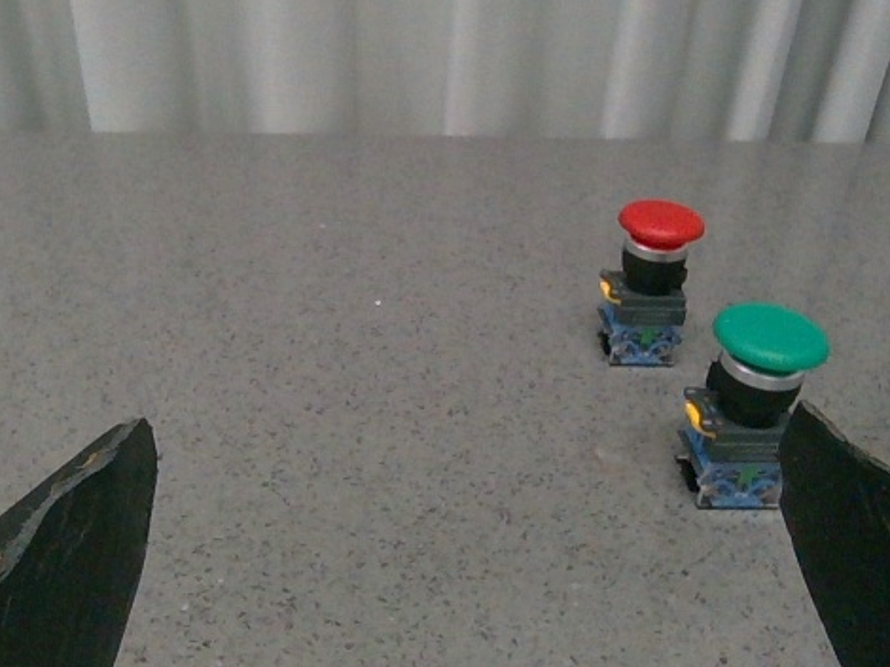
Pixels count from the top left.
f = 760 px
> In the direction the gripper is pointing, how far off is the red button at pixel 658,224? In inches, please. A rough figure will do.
9 inches.
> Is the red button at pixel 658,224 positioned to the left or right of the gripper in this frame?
Right.
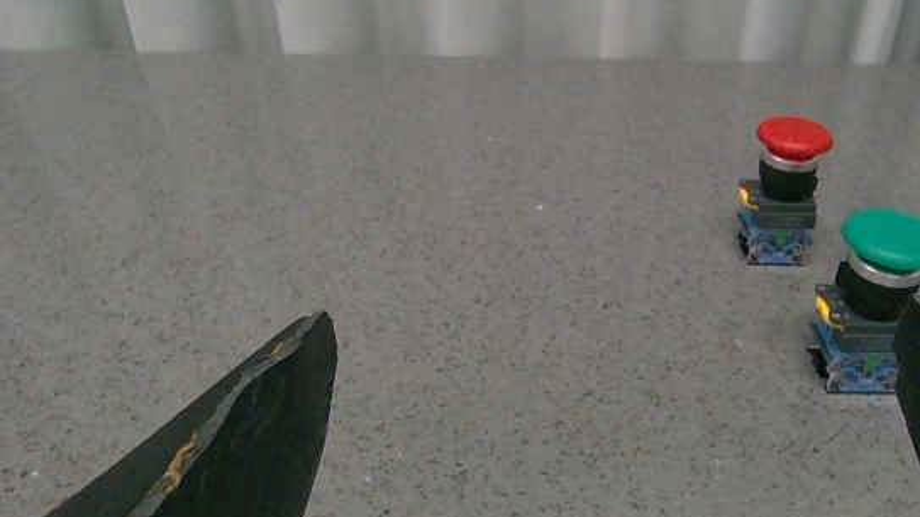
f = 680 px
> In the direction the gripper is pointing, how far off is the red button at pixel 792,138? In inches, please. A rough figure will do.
9 inches.
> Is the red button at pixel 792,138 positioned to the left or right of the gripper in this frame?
Right.
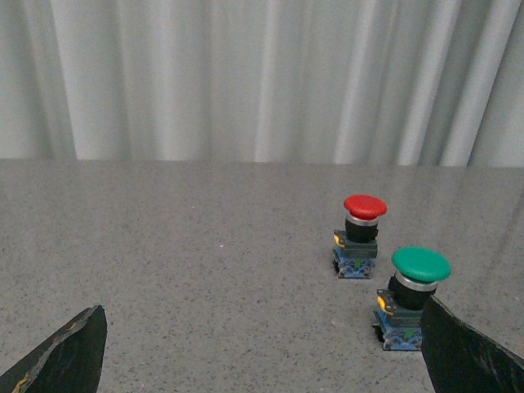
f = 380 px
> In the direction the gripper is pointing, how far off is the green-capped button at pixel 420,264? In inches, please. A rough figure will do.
6 inches.
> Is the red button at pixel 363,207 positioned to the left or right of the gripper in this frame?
Right.
